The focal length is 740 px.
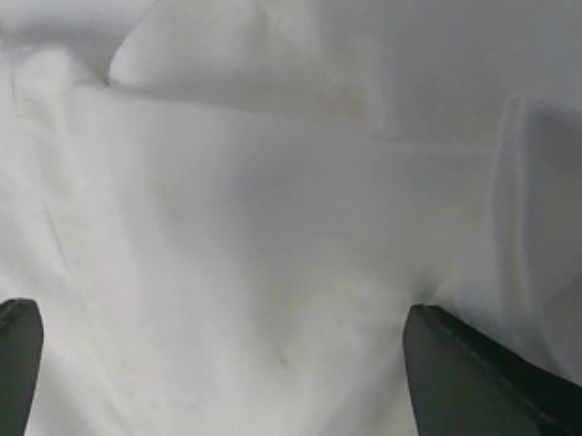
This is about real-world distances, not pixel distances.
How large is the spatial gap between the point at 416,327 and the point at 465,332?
0.76 inches

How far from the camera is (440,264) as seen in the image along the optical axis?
0.14 meters

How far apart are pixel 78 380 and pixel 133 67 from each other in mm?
92

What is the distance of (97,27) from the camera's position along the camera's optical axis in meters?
0.20

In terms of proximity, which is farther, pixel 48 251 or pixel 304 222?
pixel 48 251

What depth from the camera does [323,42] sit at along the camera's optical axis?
0.479 ft

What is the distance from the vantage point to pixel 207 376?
174 millimetres

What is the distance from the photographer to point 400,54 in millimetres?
137

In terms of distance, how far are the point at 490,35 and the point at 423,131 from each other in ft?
0.07

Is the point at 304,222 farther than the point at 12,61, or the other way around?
the point at 12,61

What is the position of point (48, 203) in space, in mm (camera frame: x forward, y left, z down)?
(198, 66, -4)

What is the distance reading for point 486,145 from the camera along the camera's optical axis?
13.1 centimetres

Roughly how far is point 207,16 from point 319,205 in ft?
0.16

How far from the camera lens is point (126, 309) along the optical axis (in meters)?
0.19

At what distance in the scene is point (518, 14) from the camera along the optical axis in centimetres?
12.6

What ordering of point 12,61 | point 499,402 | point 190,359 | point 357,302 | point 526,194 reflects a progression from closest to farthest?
point 499,402 → point 526,194 → point 357,302 → point 190,359 → point 12,61

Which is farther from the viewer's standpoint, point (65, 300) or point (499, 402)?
point (65, 300)

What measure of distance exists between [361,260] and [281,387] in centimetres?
3.7

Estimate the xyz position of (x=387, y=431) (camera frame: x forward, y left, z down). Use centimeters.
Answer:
(15.5, -2.0, 4.4)

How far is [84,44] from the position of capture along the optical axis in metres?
0.20

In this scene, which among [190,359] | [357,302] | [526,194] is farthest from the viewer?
[190,359]

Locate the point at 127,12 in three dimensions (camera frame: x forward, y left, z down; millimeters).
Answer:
(193, 43, -54)

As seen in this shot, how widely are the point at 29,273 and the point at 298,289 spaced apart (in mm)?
93
